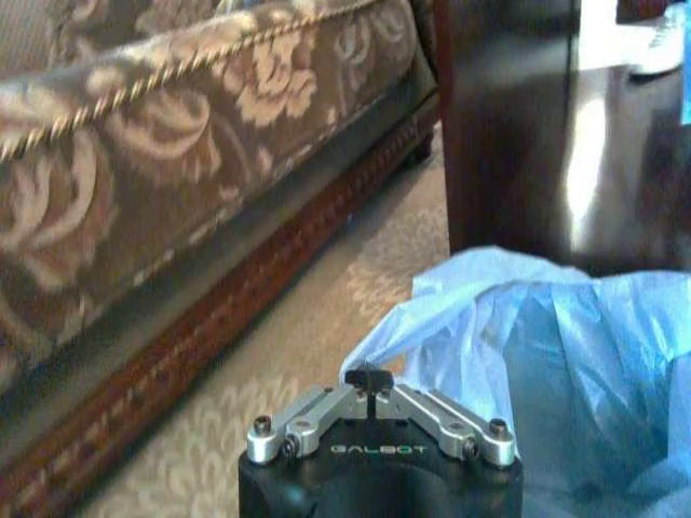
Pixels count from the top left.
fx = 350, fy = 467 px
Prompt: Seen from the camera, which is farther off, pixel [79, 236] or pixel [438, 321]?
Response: Pixel [79, 236].

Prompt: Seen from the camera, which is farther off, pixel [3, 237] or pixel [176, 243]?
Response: Pixel [176, 243].

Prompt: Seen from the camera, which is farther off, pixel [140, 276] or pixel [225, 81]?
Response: Pixel [225, 81].

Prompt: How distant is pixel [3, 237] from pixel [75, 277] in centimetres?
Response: ~6.8cm.

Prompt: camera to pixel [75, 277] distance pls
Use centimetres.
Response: ~41.4cm.

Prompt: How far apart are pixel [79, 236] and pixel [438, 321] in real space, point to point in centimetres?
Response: ~42.9cm.

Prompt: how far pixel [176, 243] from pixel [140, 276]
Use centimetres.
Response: ~5.7cm.

